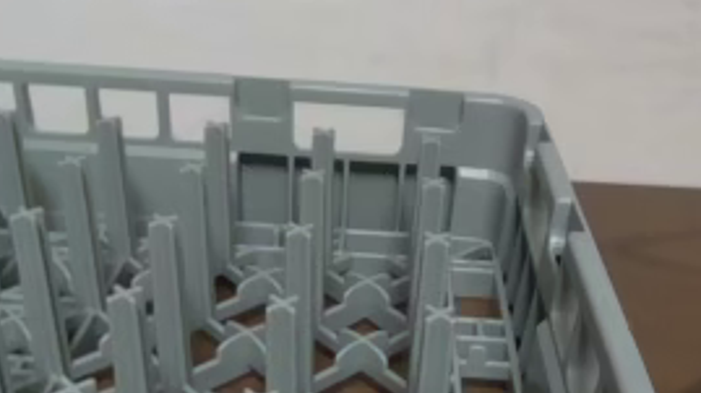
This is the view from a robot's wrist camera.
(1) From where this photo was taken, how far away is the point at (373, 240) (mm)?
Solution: Roughly 488 millimetres.
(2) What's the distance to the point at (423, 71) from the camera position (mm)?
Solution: Roughly 597 millimetres.
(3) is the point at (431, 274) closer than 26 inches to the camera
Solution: Yes.
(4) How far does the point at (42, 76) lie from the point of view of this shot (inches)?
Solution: Roughly 18.9 inches.
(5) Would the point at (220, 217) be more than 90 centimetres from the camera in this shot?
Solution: No.
